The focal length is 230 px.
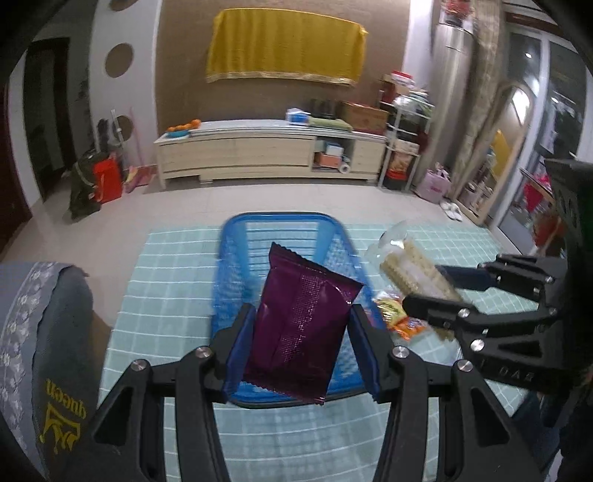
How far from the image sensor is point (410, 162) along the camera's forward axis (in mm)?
1619

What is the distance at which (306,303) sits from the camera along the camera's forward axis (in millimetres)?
112

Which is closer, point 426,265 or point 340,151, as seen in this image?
point 426,265

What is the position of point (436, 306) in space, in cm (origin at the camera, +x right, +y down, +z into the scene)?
(8.5, 3.6, 12.1)

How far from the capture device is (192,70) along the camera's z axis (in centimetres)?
112.2

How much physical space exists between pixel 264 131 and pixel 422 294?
56.33 inches

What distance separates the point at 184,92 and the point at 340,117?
48.29 inches

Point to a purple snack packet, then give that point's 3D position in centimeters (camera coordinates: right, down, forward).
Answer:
[300,323], at (0.0, 3.7, 10.9)

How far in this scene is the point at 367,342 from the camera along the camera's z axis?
0.268ft

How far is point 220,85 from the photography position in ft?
4.174

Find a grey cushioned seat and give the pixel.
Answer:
(45, 334)

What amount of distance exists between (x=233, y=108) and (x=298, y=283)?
1.764 metres

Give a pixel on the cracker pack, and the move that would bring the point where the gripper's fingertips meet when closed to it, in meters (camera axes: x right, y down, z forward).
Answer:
[408, 267], offset (0.077, -0.021, 0.019)

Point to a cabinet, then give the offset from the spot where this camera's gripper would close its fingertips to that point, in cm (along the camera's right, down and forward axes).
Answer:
(259, 148), offset (-26.4, -68.9, 125.0)

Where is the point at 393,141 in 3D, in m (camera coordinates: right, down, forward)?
(0.696, -0.803, 1.467)

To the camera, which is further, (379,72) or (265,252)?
(379,72)

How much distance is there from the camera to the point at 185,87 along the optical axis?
1.200 metres

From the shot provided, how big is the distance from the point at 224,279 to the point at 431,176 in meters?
1.871

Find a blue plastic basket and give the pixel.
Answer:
(230, 260)

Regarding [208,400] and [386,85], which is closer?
[208,400]

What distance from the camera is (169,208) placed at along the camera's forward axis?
1.229 meters

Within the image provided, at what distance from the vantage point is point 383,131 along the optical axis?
1502mm
